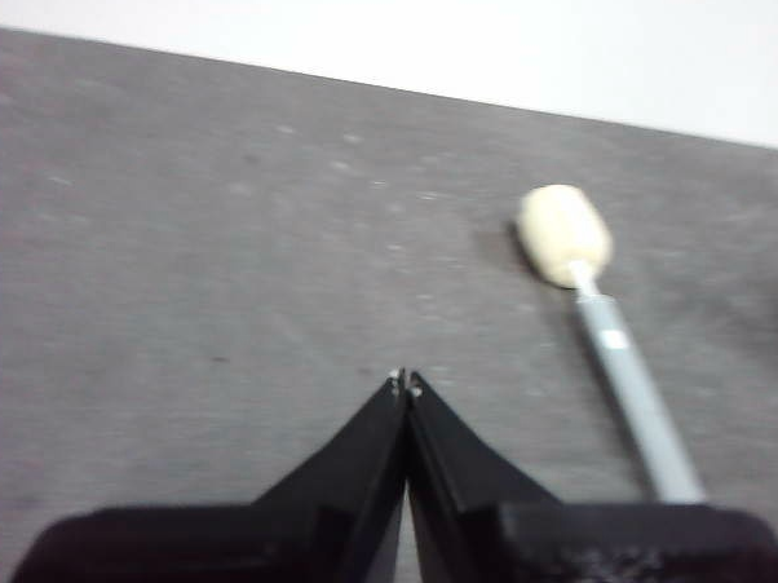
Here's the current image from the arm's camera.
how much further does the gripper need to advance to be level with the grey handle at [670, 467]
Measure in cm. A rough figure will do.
11 cm.
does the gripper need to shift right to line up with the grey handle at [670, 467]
Yes.
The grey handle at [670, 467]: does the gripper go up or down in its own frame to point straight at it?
Down.
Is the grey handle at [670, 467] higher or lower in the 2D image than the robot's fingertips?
Lower.
